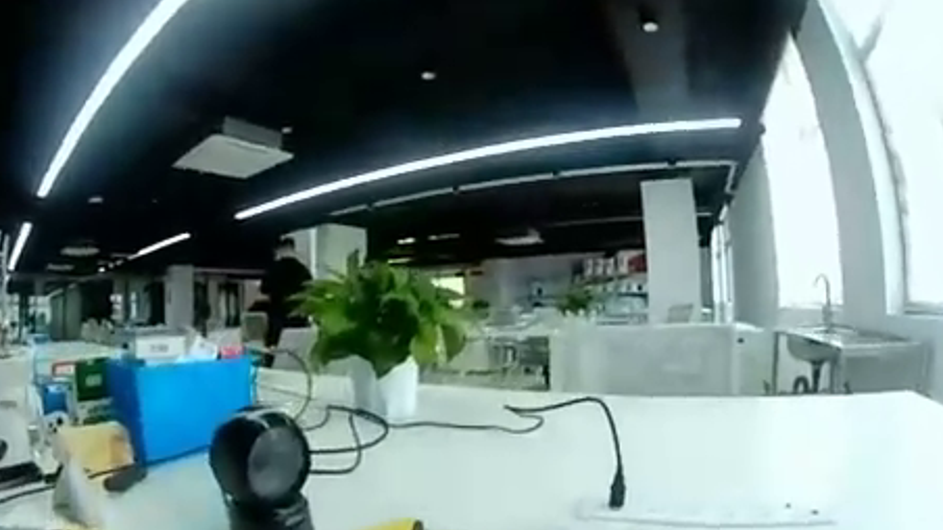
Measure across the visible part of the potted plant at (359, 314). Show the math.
Physical size: about 27.4 cm
Edge pixels: (314, 281), (426, 365)
Apparent size = sqrt((426 - 314)^2 + (365 - 281)^2) = 140 px
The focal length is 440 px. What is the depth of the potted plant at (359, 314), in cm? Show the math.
Distance from the camera = focal length * physical size / apparent size = 440 * 27.4 / 140 = 86.1 cm
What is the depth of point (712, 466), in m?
0.486
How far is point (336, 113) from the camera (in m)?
3.445
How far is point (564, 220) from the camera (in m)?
5.290
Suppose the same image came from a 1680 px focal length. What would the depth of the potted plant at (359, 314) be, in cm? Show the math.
Distance from the camera = focal length * physical size / apparent size = 1680 * 27.4 / 140 = 328.8 cm
